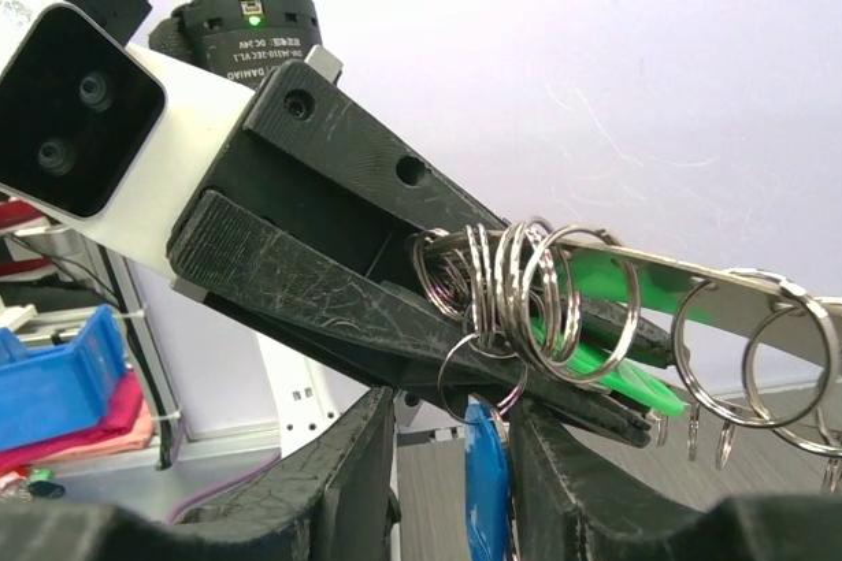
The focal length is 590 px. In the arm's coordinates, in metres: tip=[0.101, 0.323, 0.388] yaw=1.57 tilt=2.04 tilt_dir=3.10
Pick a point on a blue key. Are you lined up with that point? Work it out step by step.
Blue key: pixel (483, 494)
Where the gripper would land, going straight down: (449, 407)
Offset right in the picture ≈ 0.008 m
Offset up in the picture ≈ -0.028 m
Picture right, in the arm's axes = (cos(yaw), sin(yaw)) = (cos(1.57), sin(1.57)) = (0.001, 1.000)
Picture up, in the arm's axes = (-sin(yaw), cos(yaw)) = (-1.000, 0.001)
Move = offset right × picture right + offset up × picture up = 0.008 × (0.001, 1.000) + (-0.028) × (-1.000, 0.001) = (0.028, 0.008) m
Target = tip + move = (0.101, 0.323) + (0.028, 0.008) = (0.129, 0.331) m
Distance to move = √(0.028² + 0.008²) = 0.029 m
Lined up (within 0.02 m)? 0.029 ≥ 0.02, so no
